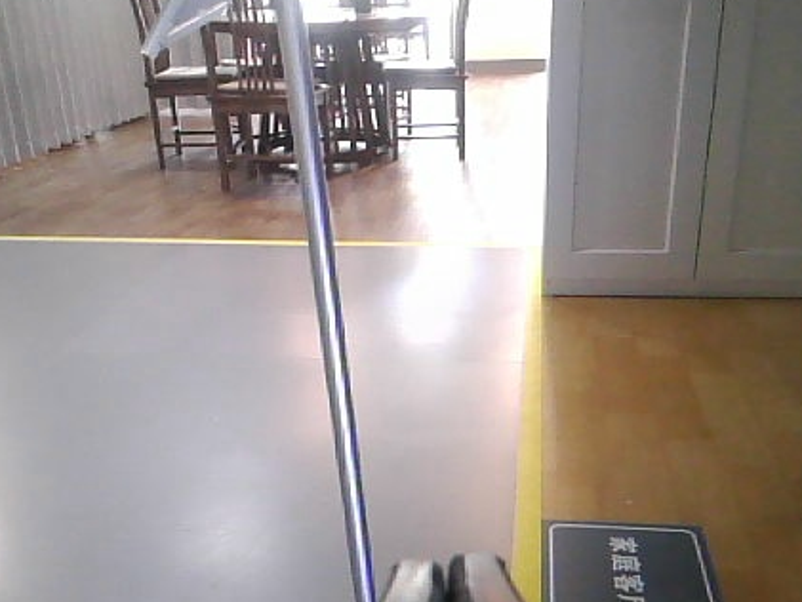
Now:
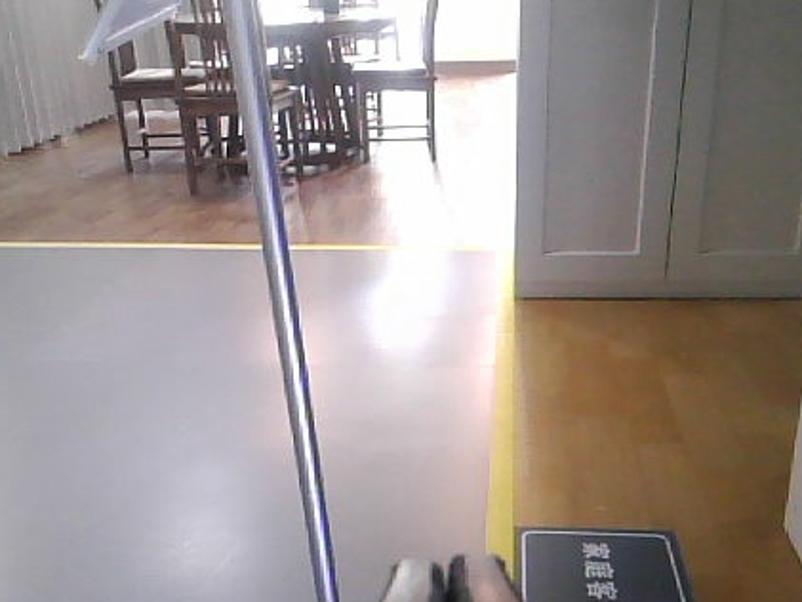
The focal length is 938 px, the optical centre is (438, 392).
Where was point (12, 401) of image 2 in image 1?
[49, 391]
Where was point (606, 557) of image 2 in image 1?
[633, 551]
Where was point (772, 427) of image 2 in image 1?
[800, 426]
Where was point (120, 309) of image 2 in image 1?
[154, 303]
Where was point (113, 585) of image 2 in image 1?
[148, 571]
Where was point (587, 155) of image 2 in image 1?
[617, 153]
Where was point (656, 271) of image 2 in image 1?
[685, 270]
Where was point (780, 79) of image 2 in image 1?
out of view
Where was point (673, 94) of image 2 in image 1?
[704, 93]
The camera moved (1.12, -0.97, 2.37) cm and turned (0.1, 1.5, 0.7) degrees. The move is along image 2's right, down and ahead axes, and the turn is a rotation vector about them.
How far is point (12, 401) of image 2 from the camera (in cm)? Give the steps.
In image 1: (49, 391)
Lens distortion: small
Without the rotation = (49, 391) rotated by (-0.1, -1.5, -0.7) degrees = (20, 398)
Parallax in x = 20 - 12 = 8 px, too small to triangulate
Depth by eye ≈ 240.9 cm
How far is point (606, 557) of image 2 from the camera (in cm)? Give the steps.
In image 1: (633, 551)
Lens distortion: small
Without the rotation = (633, 551) rotated by (-0.1, -1.5, -0.7) degrees = (609, 550)
Parallax in y = 550 - 557 = -7 px, too small to triangulate
Depth by eye ≈ 169.7 cm
